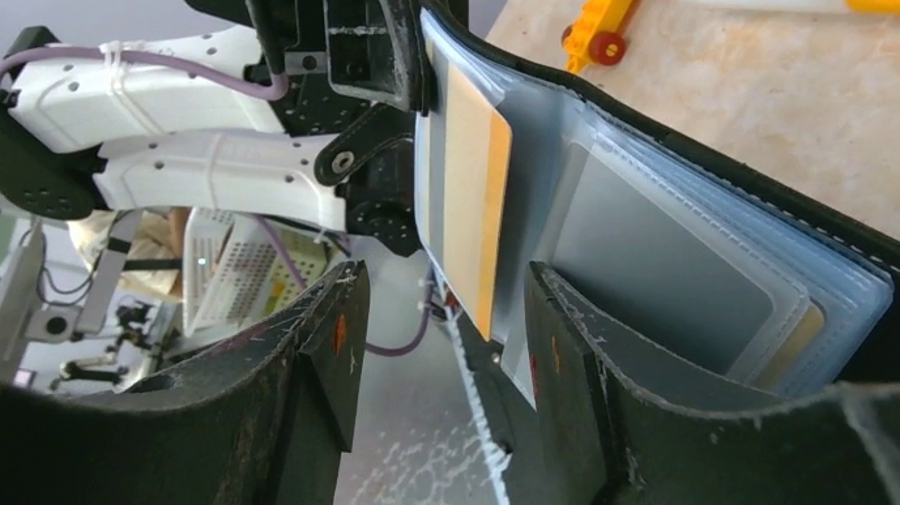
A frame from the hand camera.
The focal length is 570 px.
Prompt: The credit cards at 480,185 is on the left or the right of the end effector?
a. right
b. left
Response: a

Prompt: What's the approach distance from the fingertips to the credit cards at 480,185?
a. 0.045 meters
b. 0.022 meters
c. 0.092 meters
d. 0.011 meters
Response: b

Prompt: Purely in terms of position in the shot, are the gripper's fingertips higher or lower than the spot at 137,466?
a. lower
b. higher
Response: b

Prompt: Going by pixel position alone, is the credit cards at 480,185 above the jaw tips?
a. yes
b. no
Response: a

